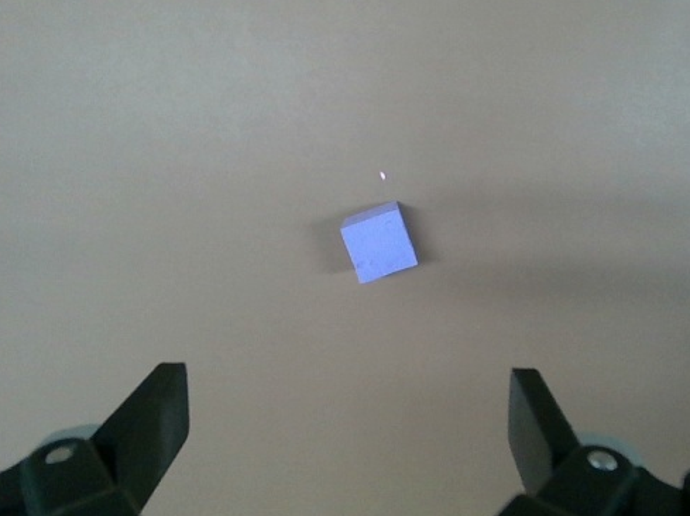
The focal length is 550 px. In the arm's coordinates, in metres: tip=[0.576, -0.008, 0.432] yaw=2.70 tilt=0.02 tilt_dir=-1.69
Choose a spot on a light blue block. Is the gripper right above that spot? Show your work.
Light blue block: pixel (374, 233)
Spot straight below the gripper: (376, 224)
Gap right in the image ≈ -0.002 m
Gap up in the image ≈ -0.008 m
Image right, in the arm's axes = (cos(yaw), sin(yaw)) = (cos(2.70), sin(2.70)) = (-0.904, 0.427)
Image up, in the arm's axes = (-sin(yaw), cos(yaw)) = (-0.427, -0.904)
Move = gap right · image right + gap up · image up = -0.002 · (-0.904, 0.427) + (-0.008) · (-0.427, -0.904) = (0.005, 0.006) m
Goal = tip + move = (0.576, -0.008) + (0.005, 0.006) = (0.581, -0.002) m
Distance to move = √(0.005² + 0.006²) = 0.008 m
Lined up (within 0.02 m)? 0.008 < 0.02, so yes
